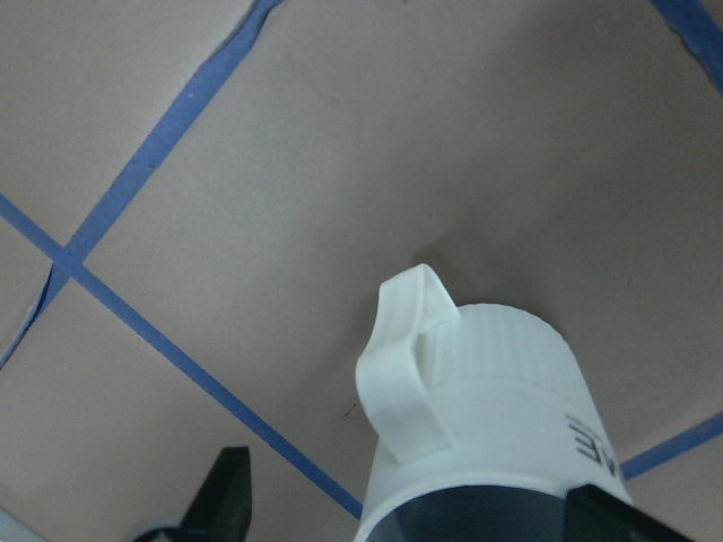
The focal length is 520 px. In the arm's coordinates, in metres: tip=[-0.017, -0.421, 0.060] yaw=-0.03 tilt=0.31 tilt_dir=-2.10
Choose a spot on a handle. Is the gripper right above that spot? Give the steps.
Handle: at (415, 302)
Spot straight below the gripper: (419, 343)
Gap right in the image ≈ 0.001 m
Gap up in the image ≈ 0.042 m
Image right, in the arm's axes = (cos(yaw), sin(yaw)) = (cos(-0.03), sin(-0.03)) = (1.000, -0.030)
Image up, in the arm's axes = (-sin(yaw), cos(yaw)) = (0.030, 1.000)
Move = gap right × image right + gap up × image up = 0.001 × (1.000, -0.030) + 0.042 × (0.030, 1.000) = (0.002, 0.042) m
Goal = tip + move = (-0.017, -0.421) + (0.002, 0.042) = (-0.015, -0.379) m
Length of the move = √(0.002² + 0.042²) = 0.042 m
Lined up (within 0.02 m)? 0.042 ≥ 0.02, so no
